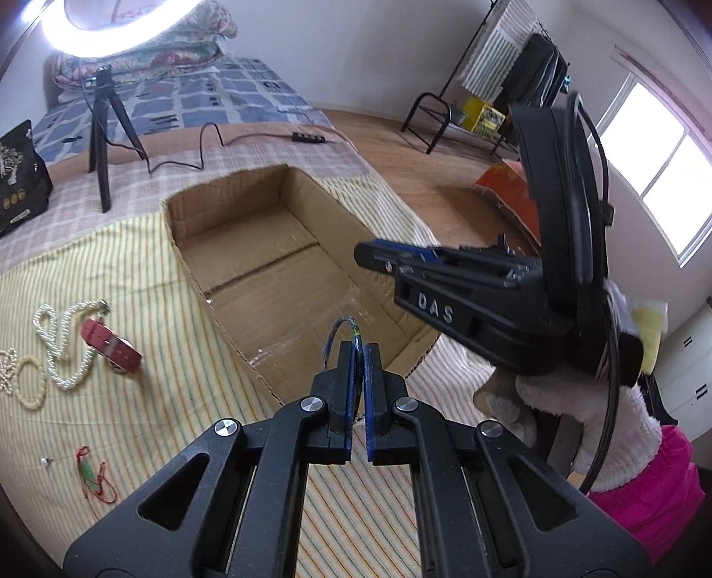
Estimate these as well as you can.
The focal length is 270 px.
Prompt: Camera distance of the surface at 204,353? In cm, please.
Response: 20.5 cm

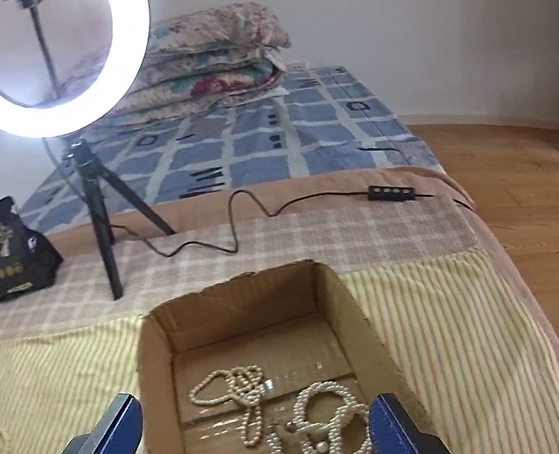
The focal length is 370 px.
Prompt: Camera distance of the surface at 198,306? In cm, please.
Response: 31.6 cm

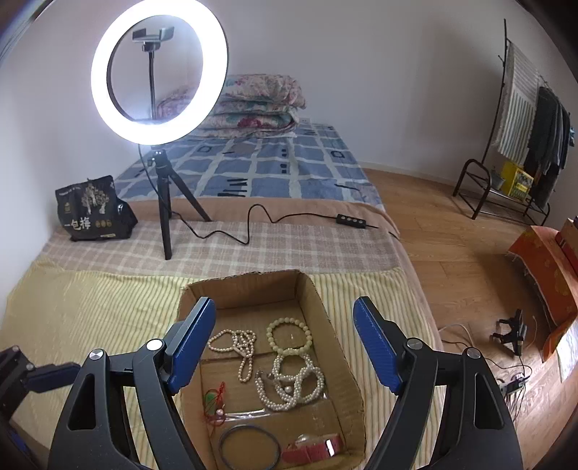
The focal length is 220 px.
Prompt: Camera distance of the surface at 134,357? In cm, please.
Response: 6.1 cm

